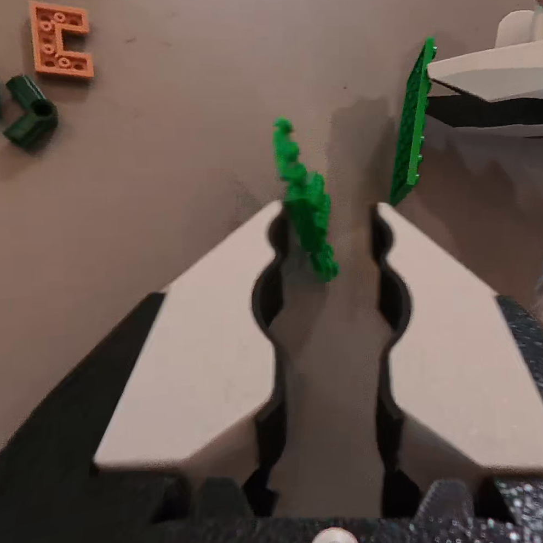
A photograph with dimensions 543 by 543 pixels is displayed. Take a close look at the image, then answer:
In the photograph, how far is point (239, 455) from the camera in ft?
0.234

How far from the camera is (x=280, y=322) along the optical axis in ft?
0.553

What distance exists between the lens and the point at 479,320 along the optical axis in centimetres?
8.3

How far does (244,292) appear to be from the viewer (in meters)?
0.096

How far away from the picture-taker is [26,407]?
0.137 metres

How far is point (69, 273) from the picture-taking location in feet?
0.479

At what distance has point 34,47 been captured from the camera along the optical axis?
14.7 centimetres

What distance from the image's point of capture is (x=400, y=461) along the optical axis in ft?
0.242
